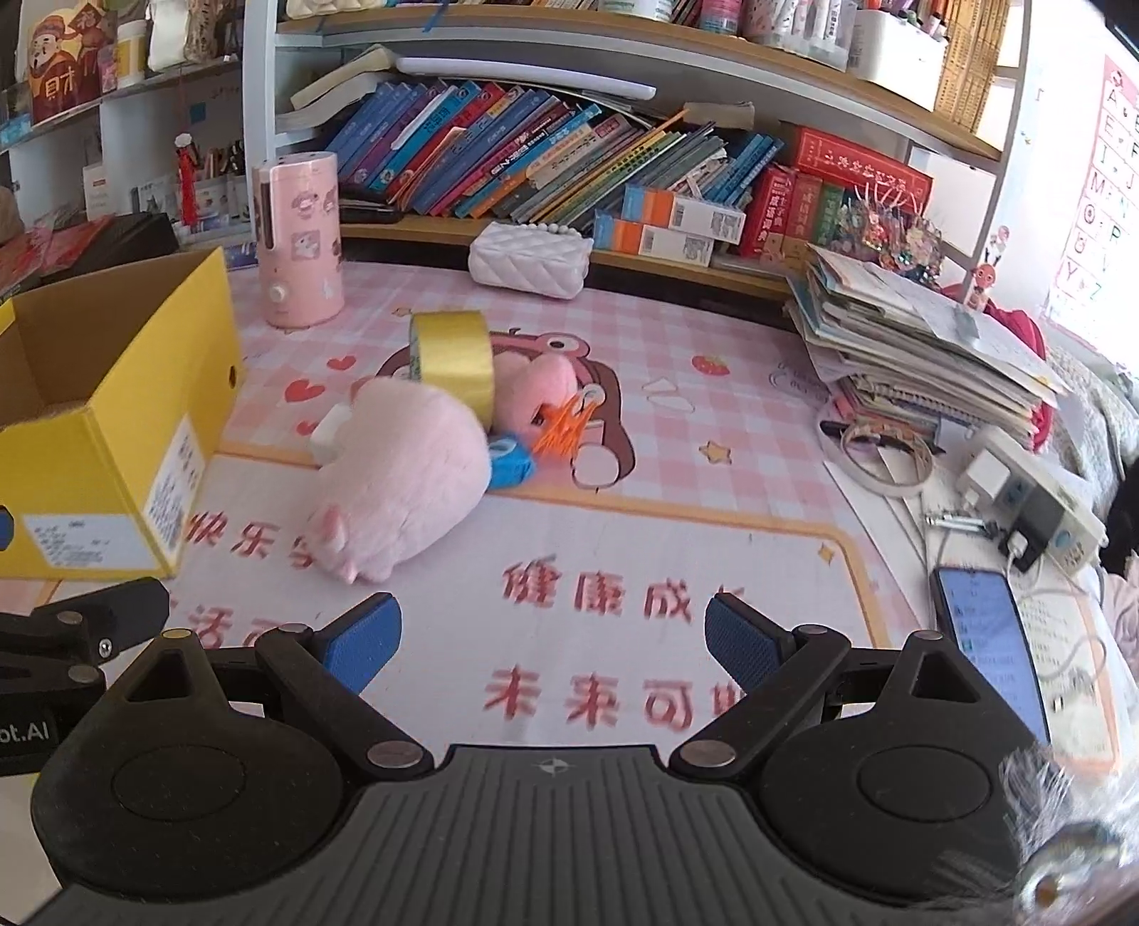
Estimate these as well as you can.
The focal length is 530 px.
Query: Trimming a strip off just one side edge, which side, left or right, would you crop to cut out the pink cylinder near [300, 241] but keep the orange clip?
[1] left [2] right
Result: 1
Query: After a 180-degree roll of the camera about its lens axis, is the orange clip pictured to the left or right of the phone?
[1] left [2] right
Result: 2
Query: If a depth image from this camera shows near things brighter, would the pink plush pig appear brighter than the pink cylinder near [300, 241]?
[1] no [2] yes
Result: 2
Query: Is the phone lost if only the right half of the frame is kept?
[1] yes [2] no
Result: 2
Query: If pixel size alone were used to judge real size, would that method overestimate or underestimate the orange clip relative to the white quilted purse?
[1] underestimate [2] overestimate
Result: 2
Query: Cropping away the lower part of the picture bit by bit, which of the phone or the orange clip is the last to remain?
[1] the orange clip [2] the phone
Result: 1
